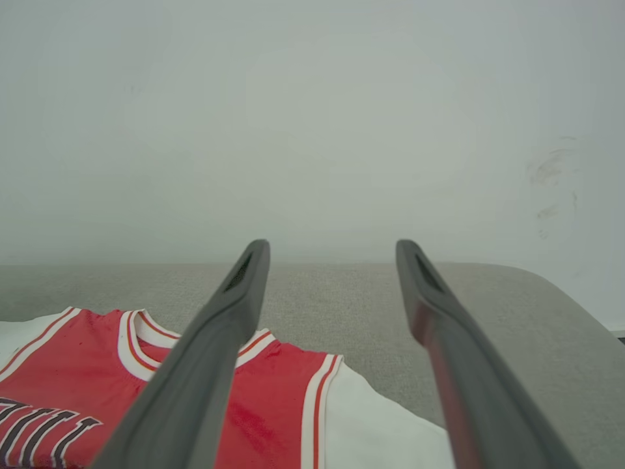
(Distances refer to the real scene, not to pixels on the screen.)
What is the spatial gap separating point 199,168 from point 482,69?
522 mm

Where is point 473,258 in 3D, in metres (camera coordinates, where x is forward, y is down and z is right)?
(0.639, 0.051, 0.333)

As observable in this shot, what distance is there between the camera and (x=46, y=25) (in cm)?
51.4

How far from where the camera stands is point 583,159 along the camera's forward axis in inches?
21.80

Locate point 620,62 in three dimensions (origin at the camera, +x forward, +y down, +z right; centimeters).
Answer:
(48.9, -29.3, 52.5)

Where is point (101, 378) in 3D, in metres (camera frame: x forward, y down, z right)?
(0.281, 0.126, -0.184)

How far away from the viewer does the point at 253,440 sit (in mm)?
228

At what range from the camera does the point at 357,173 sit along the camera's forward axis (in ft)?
1.916

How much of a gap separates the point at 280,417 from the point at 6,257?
2.600 ft

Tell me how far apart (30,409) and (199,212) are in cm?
43.8

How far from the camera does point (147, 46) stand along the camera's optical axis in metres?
0.521

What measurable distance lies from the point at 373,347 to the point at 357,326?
3.4 cm

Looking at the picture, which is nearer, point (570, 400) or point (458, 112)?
point (570, 400)

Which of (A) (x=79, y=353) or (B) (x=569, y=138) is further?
(B) (x=569, y=138)

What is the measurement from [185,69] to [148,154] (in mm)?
167

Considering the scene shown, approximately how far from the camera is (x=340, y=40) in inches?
19.76

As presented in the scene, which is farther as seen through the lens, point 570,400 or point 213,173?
point 213,173

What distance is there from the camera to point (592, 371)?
284 mm

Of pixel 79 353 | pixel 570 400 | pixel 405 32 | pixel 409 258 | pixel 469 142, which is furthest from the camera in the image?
pixel 469 142

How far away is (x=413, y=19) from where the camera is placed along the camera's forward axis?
0.486m

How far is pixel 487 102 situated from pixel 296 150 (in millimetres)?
342

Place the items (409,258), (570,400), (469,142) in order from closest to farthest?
(409,258) → (570,400) → (469,142)

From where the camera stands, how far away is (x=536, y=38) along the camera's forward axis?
484 mm
